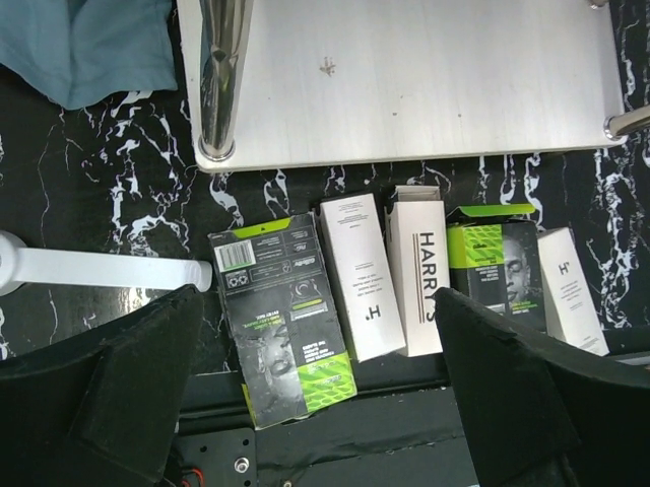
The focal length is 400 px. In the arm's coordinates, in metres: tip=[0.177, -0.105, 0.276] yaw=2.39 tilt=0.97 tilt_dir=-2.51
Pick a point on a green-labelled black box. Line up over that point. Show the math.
Green-labelled black box: pixel (495, 269)
Going straight down, the gripper lands at: (257, 285)
Error right in the picture ≈ 0.252 m
Error up in the picture ≈ 0.020 m
Picture right, in the arm's axes = (cos(yaw), sin(yaw)) = (cos(2.39), sin(2.39)) = (-0.731, 0.683)
Picture up, in the arm's axes = (-sin(yaw), cos(yaw)) = (-0.683, -0.731)
Move = error right × picture right + error up × picture up = 0.252 × (-0.731, 0.683) + 0.020 × (-0.683, -0.731) = (-0.198, 0.157) m
New position = tip + move = (0.177, -0.105) + (-0.198, 0.157) = (-0.021, 0.052) m
Distance to move = √((-0.198)² + 0.157²) = 0.253 m
Lined up before the move (within 0.02 m)? 0.253 ≥ 0.02, so no
